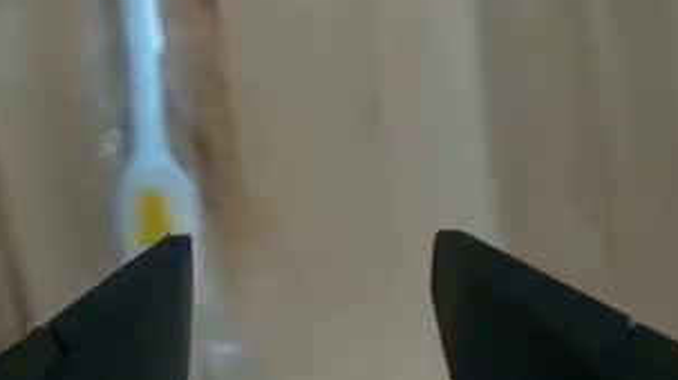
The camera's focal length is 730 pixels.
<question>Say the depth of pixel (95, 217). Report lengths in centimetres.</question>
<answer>about 13.5 cm</answer>
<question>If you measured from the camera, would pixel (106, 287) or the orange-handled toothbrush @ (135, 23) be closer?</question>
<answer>pixel (106, 287)</answer>
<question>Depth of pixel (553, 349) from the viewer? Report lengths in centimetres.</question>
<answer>about 7.6 cm</answer>
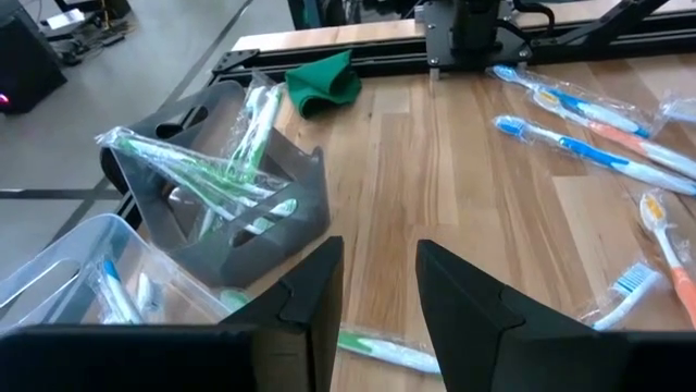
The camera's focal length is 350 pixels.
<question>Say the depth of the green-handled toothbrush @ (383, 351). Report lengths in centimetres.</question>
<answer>about 23.7 cm</answer>
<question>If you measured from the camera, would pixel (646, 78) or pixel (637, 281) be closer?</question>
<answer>pixel (637, 281)</answer>
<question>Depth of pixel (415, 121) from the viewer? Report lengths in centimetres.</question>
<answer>about 41.3 cm</answer>
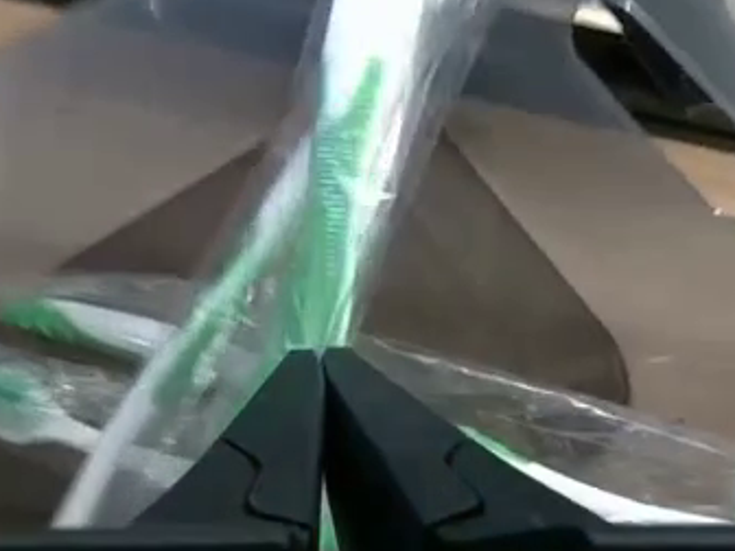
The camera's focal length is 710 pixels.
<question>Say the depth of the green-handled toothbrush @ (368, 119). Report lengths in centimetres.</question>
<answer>about 12.4 cm</answer>
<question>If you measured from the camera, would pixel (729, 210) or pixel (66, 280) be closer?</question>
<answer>pixel (66, 280)</answer>
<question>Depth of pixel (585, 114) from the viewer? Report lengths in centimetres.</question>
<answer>about 22.3 cm</answer>
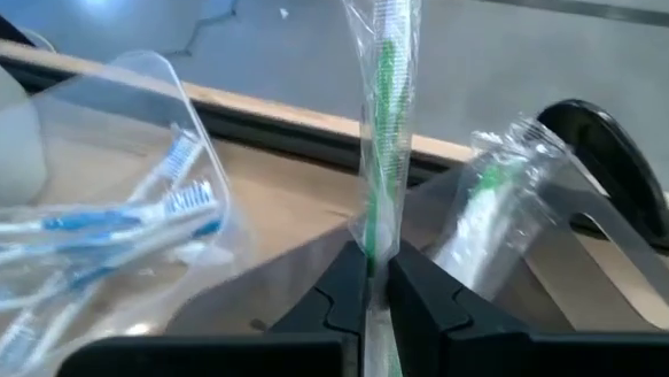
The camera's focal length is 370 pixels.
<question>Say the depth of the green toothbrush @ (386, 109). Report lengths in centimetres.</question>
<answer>about 9.0 cm</answer>
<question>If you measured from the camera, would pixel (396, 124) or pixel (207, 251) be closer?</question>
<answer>pixel (396, 124)</answer>
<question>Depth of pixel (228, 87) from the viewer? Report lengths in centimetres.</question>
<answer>about 143.3 cm</answer>
